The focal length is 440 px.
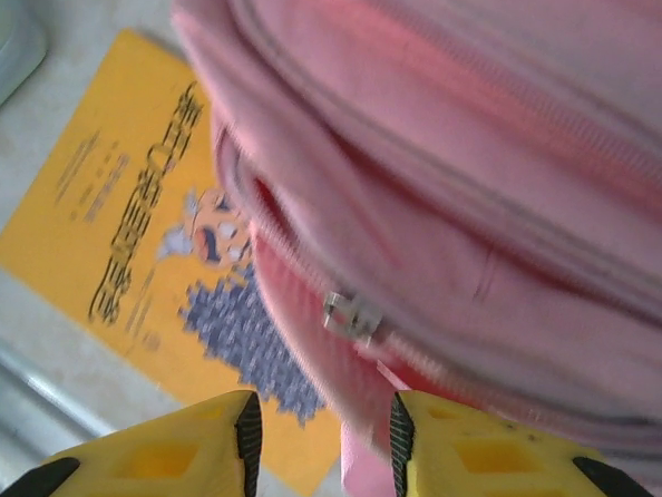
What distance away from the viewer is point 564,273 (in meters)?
0.108

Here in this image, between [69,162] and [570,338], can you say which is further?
[69,162]

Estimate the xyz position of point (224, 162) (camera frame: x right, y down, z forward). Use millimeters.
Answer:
(-28, -23, 115)

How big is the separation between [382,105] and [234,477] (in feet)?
0.303

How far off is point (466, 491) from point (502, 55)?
0.096m

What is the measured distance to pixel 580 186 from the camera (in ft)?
0.350

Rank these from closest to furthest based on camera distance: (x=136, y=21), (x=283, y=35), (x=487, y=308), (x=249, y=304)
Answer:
(x=487, y=308) → (x=283, y=35) → (x=249, y=304) → (x=136, y=21)

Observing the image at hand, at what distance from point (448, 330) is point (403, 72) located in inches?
2.69

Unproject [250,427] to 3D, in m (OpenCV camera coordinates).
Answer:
(-0.016, 0.036, 0.088)

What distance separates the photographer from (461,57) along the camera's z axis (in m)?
0.111

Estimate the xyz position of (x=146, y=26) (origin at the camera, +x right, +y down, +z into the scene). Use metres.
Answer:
(-0.101, -0.121, 0.234)

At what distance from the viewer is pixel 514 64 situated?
106mm

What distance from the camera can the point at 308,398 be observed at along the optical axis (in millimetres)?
202

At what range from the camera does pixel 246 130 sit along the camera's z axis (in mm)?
108

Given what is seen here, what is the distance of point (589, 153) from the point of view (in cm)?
10.5

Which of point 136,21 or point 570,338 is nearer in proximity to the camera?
point 570,338

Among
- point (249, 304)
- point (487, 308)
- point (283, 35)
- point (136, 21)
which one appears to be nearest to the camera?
point (487, 308)

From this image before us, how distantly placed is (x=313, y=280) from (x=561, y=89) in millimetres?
74

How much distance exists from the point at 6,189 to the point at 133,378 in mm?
135

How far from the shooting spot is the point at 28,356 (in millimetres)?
249

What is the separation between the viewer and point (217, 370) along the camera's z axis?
21.1 centimetres

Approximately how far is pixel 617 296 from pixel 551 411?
0.032 m
